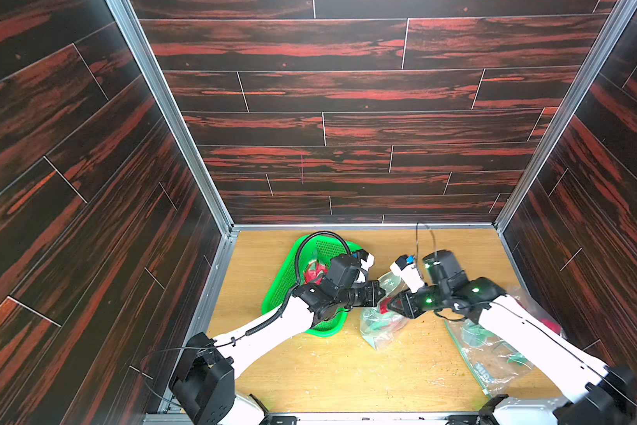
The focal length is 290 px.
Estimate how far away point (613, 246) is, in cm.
72.0
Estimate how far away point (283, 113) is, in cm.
87.8
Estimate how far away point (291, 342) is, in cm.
91.4
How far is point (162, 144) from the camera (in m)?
0.86
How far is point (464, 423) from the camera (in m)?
0.76
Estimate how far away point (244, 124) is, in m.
0.90
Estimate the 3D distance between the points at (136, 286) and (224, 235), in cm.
54.2
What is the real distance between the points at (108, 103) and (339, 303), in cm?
70.2
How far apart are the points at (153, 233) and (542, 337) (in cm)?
96.3
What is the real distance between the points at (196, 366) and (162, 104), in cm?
78.1
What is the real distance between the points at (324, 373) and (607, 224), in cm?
86.7
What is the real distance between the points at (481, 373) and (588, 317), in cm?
33.3
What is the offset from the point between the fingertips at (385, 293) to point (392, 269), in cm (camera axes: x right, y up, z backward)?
0.7, 7.0, 7.4
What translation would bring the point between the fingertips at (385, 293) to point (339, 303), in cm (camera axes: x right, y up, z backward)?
-12.2, 0.2, 17.1
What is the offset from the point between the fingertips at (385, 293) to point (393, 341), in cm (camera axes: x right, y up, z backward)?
3.9, -16.9, -12.2
